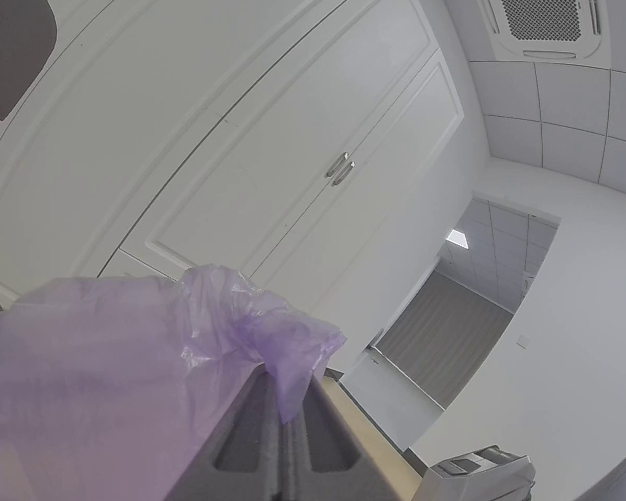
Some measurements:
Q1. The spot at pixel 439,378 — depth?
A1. 5.159 meters

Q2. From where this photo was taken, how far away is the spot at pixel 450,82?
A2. 1.039 meters

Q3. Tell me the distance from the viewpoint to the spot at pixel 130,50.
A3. 0.427 meters

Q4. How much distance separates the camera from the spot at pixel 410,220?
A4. 2.203 meters

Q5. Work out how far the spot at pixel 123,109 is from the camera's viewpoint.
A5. 0.479 meters

